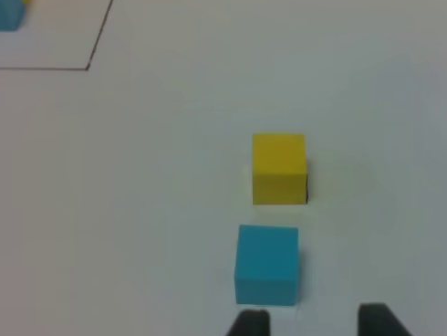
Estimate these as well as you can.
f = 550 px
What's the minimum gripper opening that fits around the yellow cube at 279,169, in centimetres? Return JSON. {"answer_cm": 4.1}
